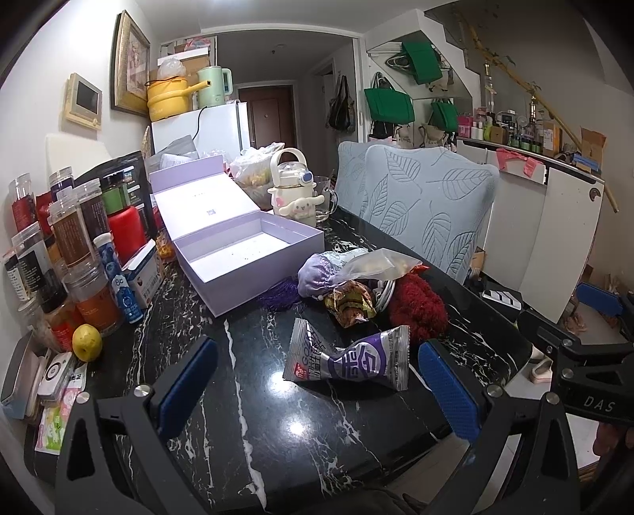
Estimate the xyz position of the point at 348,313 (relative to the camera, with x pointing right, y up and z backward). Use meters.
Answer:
(0.038, -0.053, -0.283)

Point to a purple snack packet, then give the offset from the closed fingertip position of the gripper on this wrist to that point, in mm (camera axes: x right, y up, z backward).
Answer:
(349, 359), offset (30, -46, -74)

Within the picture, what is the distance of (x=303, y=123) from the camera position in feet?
11.119

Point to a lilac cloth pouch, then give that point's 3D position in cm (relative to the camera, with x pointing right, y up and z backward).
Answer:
(317, 273), at (0.2, -0.8, -32.5)

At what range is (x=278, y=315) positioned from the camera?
327 mm

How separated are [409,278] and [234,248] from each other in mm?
381

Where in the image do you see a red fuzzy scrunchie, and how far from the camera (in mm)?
(418,303), 248 mm

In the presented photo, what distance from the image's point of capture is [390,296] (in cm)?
27.2

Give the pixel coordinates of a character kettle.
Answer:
[295, 190]

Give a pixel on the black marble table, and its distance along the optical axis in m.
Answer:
[246, 396], 0.217 m

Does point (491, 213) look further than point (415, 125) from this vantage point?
No

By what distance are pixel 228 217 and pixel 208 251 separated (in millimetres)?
91

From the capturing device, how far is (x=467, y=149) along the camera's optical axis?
1363mm

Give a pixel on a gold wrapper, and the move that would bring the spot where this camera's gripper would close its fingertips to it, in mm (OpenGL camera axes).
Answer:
[351,303], offset (42, -7, -154)

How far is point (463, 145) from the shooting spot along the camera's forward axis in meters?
1.389

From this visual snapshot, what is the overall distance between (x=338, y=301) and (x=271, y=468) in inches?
7.29

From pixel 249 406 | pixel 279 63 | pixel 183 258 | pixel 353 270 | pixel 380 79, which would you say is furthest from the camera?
pixel 279 63

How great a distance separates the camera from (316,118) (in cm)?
297.9

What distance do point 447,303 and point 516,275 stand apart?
1.463 metres

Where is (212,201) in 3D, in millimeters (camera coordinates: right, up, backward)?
(-255, 163, -545)

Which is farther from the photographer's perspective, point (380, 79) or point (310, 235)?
point (380, 79)

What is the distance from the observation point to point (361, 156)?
1.039 m

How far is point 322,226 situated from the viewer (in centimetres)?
60.2
